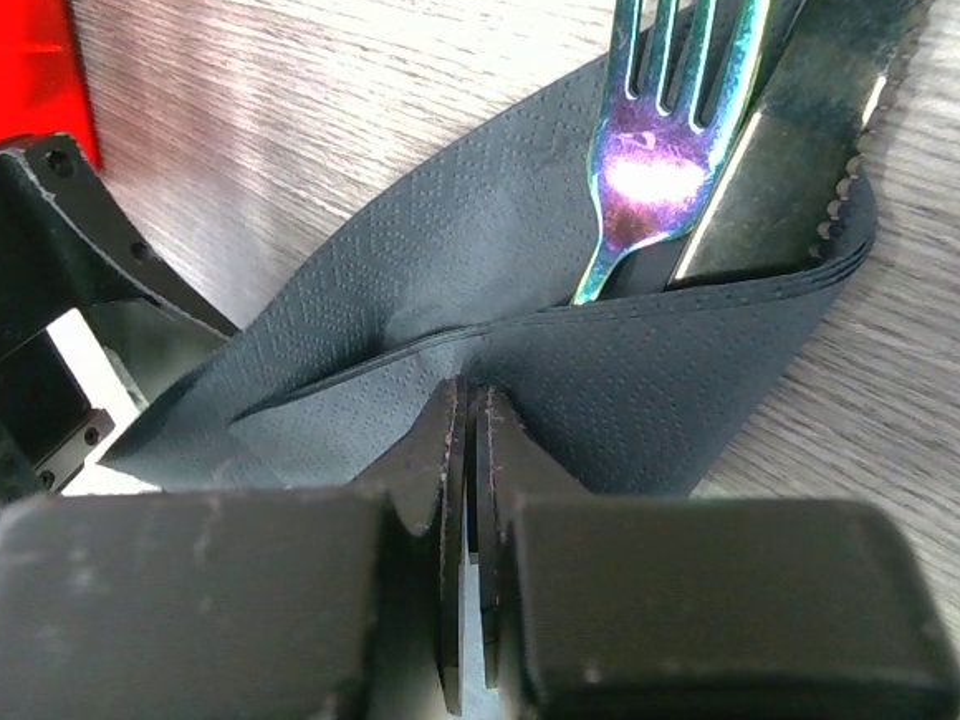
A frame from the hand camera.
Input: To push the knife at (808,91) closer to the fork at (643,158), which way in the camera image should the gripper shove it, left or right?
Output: Left
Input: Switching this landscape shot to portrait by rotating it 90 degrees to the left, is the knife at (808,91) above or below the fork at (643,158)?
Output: Above
